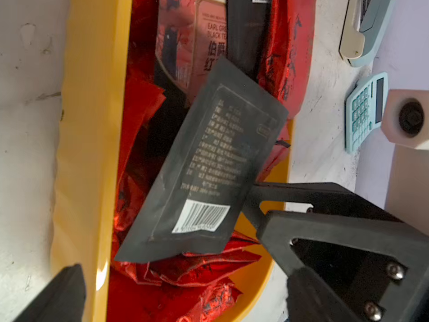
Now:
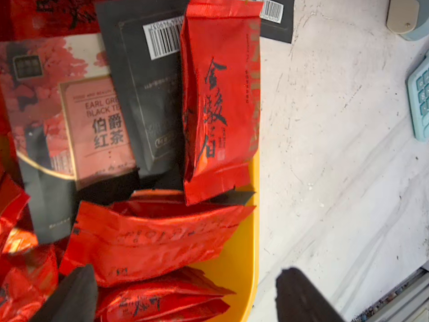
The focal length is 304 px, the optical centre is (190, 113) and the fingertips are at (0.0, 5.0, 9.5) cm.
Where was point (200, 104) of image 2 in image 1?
[287, 49]
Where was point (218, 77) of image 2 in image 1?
[297, 32]
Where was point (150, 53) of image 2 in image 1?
out of view
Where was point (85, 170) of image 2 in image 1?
[194, 88]
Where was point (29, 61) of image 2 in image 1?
out of view
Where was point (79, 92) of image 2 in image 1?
[207, 10]
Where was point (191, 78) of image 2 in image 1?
[282, 26]
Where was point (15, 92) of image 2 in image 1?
out of view
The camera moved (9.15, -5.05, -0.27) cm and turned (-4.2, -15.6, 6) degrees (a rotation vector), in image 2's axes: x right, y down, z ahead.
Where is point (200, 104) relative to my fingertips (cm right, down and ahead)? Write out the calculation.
Same point in image 1: (287, 49)
Lens distortion: small
Without the rotation = (287, 49) rotated by (4.2, 15.6, -6) degrees = (383, -2)
Parallax in x = 383 - 200 = 183 px
Pixels from centre = 383 - 190 = 193 px
Depth = (focal length × move right - pixels from centre × move ahead) / parallax = (304 × 9.15 - 193 × (-0.27)) / 183 = (2781.6 - (-52.11)) / 183 = 2833.71 / 183 = 15.5 cm
Right of the camera = (x - centre x) × depth / focal length = (200 - 190) × 15.5 / 304 = 0.5 cm
Down from the camera = (y - centre y) × depth / focal length = (104 - 113) × 15.5 / 304 = -0.5 cm
From the fingertips = (right, down, depth) - fingertips = (0.5, -0.5, 15.5) - (0.0, 5.0, 9.5) = (0.5, -5.5, 6.0) cm
Between the fingers? no
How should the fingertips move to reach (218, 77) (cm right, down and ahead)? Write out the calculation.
Same point in image 1: (297, 32)
Lens distortion: small
Without the rotation = (297, 32) rotated by (4.2, 15.6, -6) degrees = (395, -24)
Parallax in x = 395 - 218 = 177 px
Pixels from centre = 395 - 190 = 205 px
Depth = (focal length × move right - pixels from centre × move ahead) / parallax = (304 × 9.15 - 205 × (-0.27)) / 177 = (2781.6 - (-55.35)) / 177 = 2836.95 / 177 = 16.0 cm
Right of the camera = (x - centre x) × depth / focal length = (218 - 190) × 16.0 / 304 = 1.5 cm
Down from the camera = (y - centre y) × depth / focal length = (77 - 113) × 16.0 / 304 = -1.9 cm
From the fingertips = (right, down, depth) - fingertips = (1.5, -1.9, 16.0) - (0.0, 5.0, 9.5) = (1.5, -6.9, 6.5) cm
Between the fingers? no
